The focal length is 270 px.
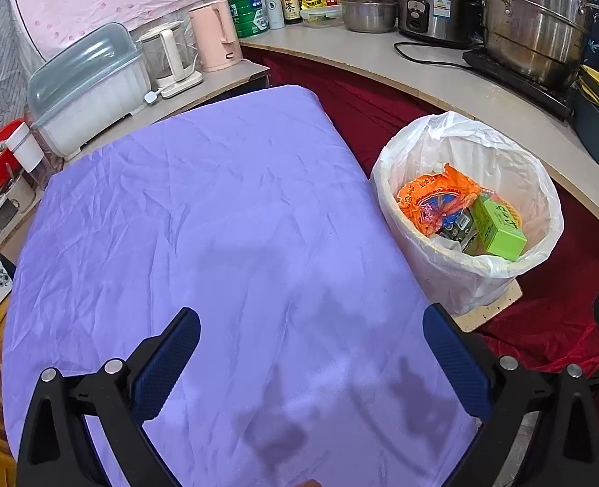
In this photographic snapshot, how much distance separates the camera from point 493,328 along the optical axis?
2.032 feet

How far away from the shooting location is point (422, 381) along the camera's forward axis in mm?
202

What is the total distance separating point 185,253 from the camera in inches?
11.85

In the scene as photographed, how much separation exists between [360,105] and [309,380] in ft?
2.117

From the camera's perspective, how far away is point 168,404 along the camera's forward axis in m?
0.205

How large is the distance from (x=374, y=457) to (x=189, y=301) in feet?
0.759

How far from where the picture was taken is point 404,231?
10.22 inches

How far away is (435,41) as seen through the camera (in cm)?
54.1

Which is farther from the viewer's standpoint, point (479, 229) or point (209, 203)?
point (209, 203)

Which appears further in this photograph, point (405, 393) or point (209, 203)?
point (209, 203)

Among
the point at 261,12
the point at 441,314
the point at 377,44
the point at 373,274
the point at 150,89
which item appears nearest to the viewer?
the point at 441,314

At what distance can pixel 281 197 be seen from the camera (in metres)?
0.334

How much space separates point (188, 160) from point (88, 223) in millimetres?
207

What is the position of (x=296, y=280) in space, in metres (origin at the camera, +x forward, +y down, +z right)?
(0.270, 0.036, -0.003)

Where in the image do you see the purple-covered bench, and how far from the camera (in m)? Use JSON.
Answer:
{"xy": [229, 223], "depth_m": 0.320}

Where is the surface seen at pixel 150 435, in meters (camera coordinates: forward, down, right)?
(0.186, 0.188, -0.145)

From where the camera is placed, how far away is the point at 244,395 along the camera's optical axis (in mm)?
210

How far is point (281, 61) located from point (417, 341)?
0.890 m
